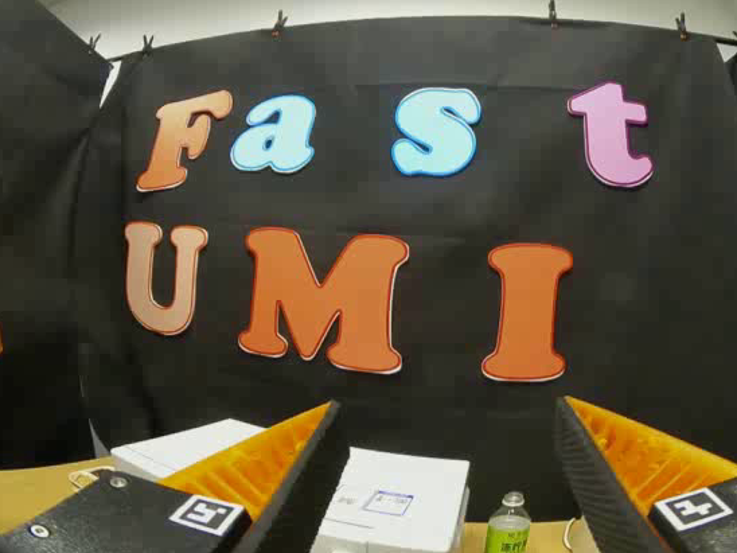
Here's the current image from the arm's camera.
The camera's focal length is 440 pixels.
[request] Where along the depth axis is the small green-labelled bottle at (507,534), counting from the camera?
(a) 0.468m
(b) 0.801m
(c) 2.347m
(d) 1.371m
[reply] (a)
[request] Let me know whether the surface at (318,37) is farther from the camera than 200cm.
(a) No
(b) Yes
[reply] (a)
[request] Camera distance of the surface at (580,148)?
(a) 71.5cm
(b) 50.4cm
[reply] (a)
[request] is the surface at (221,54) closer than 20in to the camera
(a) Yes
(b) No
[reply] (b)
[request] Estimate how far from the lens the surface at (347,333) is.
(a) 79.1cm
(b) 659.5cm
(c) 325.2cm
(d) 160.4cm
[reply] (a)
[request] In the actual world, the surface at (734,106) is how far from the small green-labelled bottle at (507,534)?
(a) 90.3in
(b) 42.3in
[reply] (b)
